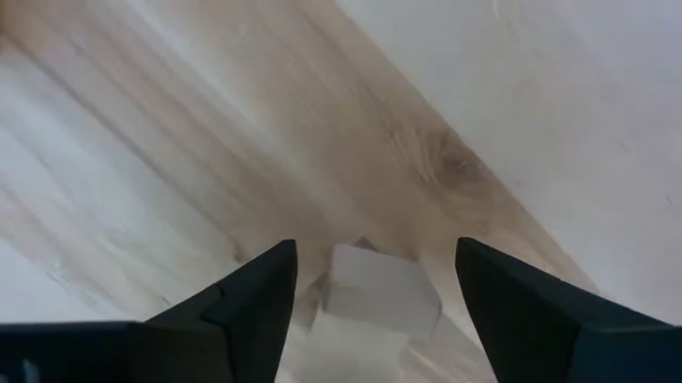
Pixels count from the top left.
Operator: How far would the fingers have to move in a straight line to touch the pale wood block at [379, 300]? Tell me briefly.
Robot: Measured at the fingertips, my distance to the pale wood block at [379, 300] is 15mm.
